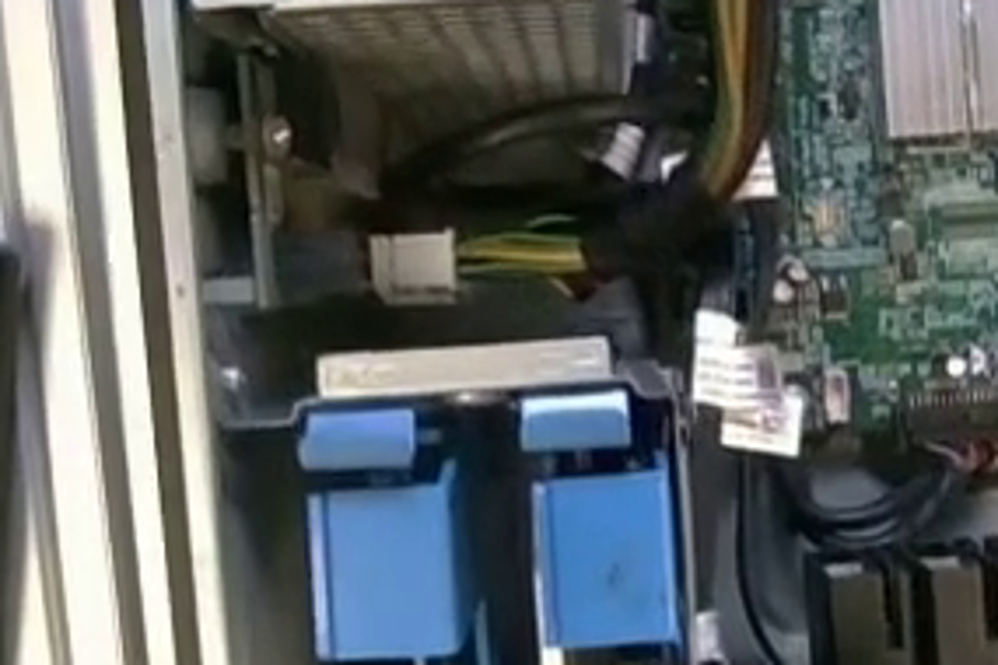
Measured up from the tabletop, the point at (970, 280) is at 15 mm.
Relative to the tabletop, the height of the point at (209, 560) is 171 mm.
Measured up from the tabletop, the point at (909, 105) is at 25 mm.
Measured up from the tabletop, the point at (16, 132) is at 0 mm.
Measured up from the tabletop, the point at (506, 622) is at 118 mm.
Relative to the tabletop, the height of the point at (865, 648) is 91 mm.
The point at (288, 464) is 155 mm above the tabletop.
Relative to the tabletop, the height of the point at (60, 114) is 0 mm.
